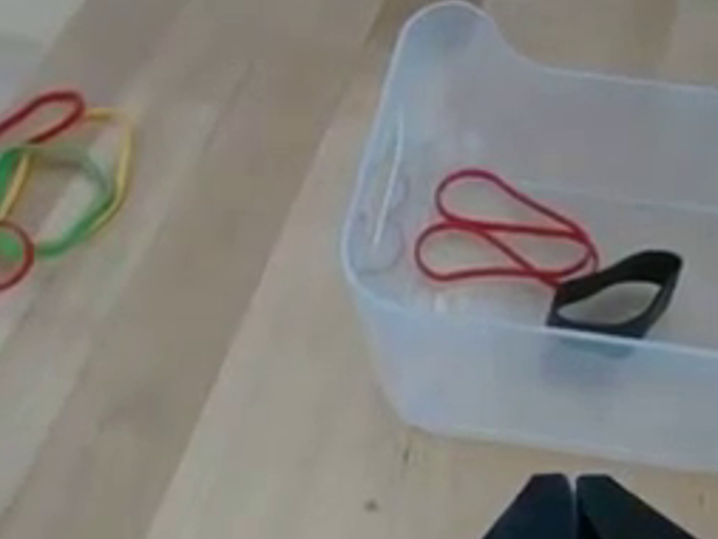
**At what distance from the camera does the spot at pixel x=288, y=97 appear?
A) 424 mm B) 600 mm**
A)

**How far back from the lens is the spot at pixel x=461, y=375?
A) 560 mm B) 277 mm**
B)

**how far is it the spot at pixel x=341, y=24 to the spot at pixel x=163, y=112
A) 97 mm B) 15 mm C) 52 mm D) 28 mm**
A)

